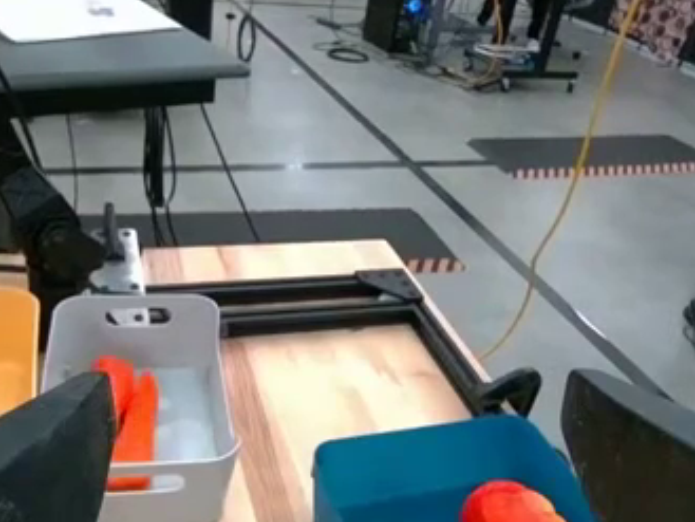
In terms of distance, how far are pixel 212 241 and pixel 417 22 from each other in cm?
342.9

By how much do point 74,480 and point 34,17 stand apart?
1.132m

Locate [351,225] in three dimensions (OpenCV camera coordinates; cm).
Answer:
(0.9, -14.6, 288.6)

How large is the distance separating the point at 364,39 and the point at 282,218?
3.277 meters

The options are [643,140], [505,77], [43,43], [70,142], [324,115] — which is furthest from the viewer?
[505,77]

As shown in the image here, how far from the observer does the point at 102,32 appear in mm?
1054

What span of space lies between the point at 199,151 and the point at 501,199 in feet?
4.785

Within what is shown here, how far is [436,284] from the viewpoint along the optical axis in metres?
2.608

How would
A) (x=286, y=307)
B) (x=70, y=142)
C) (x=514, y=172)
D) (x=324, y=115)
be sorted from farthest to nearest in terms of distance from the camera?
(x=324, y=115)
(x=514, y=172)
(x=70, y=142)
(x=286, y=307)

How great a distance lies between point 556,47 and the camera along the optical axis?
5.628 metres

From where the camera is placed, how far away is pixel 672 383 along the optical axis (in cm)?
231.3

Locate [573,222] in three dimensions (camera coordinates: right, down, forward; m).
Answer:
(1.026, -0.171, 3.293)

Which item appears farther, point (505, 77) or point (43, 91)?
point (505, 77)

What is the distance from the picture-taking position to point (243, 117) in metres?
3.795

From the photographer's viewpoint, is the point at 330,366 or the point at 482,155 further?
the point at 482,155

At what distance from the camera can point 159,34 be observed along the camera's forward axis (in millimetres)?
1108

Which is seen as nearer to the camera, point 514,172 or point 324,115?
point 514,172

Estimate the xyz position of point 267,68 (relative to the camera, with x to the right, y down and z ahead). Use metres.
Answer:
(-0.553, -1.293, 4.675)

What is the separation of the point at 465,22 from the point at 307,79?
5.732 ft

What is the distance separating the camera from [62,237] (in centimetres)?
56.7

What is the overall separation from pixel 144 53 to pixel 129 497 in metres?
0.754

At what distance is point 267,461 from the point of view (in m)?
0.562

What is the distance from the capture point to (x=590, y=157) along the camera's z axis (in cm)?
411.2
